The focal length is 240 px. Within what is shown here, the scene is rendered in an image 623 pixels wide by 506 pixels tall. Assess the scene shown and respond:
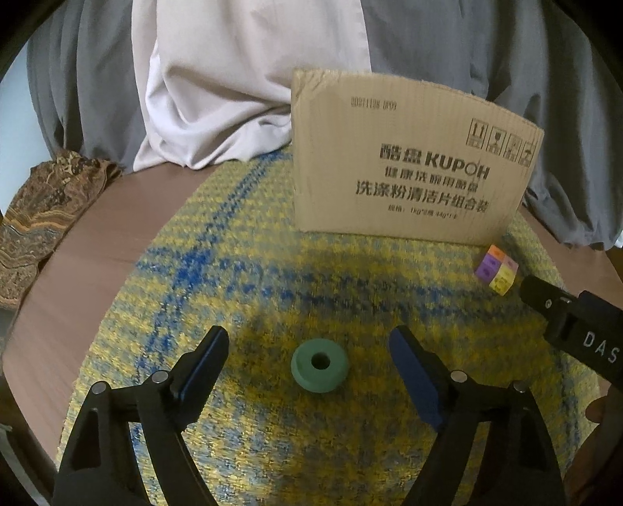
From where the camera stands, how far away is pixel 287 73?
1.069 feet

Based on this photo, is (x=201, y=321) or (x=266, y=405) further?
(x=201, y=321)

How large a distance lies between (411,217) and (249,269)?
156 millimetres

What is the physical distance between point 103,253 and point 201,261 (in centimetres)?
17.3

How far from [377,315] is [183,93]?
1.425 feet

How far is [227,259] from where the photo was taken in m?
0.21

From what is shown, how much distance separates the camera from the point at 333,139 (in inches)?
6.37

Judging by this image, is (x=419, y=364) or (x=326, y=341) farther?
(x=326, y=341)

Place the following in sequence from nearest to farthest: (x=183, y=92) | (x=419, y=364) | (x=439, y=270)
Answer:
1. (x=419, y=364)
2. (x=439, y=270)
3. (x=183, y=92)

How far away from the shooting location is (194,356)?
8.1 centimetres

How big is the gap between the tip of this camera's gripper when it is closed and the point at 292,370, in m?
0.03

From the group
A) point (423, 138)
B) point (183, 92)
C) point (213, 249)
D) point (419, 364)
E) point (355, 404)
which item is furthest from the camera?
point (183, 92)

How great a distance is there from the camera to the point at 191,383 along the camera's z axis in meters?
0.07

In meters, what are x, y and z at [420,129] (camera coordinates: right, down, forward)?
(0.084, -0.101, 0.145)

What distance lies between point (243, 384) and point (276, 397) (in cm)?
2.3

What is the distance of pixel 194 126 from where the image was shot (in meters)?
0.33

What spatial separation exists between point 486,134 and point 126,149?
76.6 cm

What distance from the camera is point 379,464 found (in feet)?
0.32

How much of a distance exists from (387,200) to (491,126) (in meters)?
0.12

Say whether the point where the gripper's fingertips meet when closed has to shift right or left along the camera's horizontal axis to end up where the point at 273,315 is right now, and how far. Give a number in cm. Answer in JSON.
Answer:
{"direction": "left", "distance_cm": 2.6}

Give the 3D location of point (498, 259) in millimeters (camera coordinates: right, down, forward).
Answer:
(190, -5, 184)

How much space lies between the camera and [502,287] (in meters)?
0.17

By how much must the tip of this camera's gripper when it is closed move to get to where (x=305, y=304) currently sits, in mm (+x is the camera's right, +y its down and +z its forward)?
(-3, -4, 48)

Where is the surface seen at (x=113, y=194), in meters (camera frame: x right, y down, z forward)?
(-0.410, -0.147, 0.364)

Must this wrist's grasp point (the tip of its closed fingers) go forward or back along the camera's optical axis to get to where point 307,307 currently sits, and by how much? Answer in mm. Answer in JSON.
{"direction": "forward", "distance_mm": 47}

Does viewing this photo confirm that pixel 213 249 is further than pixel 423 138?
Yes

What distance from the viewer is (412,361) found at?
8.2 centimetres
